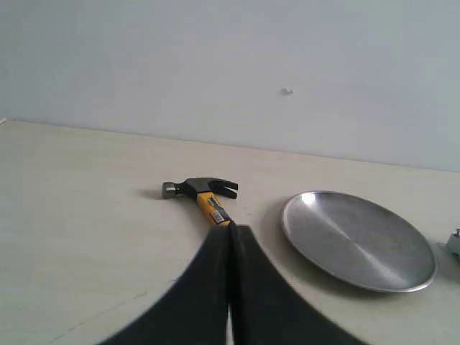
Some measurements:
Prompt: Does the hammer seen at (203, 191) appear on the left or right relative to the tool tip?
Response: left

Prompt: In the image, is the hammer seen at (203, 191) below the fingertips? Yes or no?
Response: no

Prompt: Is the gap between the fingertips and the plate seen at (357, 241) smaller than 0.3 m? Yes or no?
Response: no

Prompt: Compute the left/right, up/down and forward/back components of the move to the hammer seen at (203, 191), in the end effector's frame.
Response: 0.038 m left, 0.148 m down and 0.347 m forward

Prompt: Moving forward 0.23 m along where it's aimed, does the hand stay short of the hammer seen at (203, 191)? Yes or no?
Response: yes

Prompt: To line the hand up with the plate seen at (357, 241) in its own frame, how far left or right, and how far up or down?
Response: 0.174 m right and 0.205 m down

